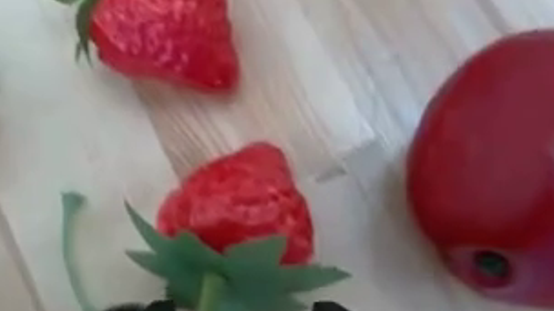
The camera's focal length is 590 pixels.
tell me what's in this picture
two strawberries with green leaves and a big smooth red fruit-like object lie on a pale wood-look surface, with a thin green stem poking in at the lower left.
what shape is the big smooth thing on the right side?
rounded, like a ball
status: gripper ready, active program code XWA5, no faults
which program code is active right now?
the active program code is XWA5.
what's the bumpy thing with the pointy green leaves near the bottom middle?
it's a strawberry.
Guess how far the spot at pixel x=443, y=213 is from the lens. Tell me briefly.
Looks like 9.8 centimetres.
